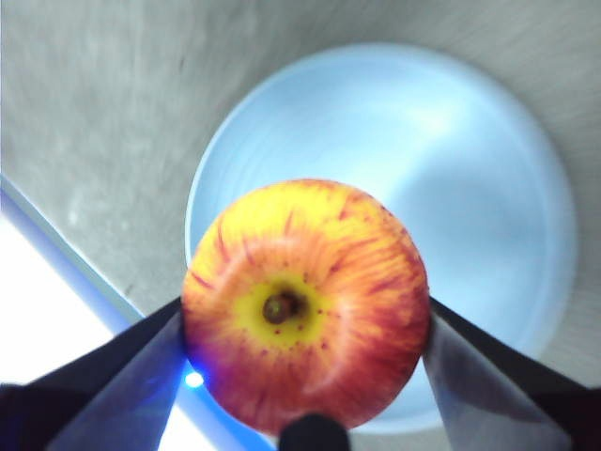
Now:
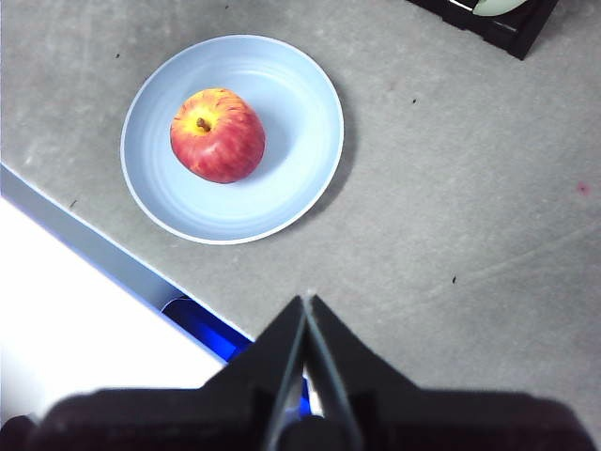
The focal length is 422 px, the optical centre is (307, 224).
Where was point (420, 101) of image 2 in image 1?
out of view
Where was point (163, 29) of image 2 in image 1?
[245, 19]
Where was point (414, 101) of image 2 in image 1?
out of view
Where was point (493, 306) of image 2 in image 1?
out of view
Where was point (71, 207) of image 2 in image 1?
[128, 293]
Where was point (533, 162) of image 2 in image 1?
out of view
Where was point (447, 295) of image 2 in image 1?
out of view
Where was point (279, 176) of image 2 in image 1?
hidden
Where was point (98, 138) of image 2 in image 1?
[157, 196]
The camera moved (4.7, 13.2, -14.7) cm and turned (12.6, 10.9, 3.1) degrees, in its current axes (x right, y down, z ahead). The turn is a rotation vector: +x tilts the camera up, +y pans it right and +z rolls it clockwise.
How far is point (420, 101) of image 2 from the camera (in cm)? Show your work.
In image 1: out of view, so can't triangulate
Estimated depth ≈ 38.5 cm
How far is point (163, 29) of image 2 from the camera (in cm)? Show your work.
In image 1: (245, 19)
Lens distortion: small
With the camera's turn undone = (245, 19) rotated by (-12.6, -10.9, -3.1) degrees = (159, 123)
Parallax in y = 123 - 29 = 94 px
Pixels from centre = 123 - 224 = -101 px
Depth = (focal length × move down - pixels from centre × move ahead) / parallax = (422 × 13.2 - (-101) × (-14.7)) / 94 = (5570.4 - 1484.7) / 94 = 4085.7 / 94 = 43.5 cm
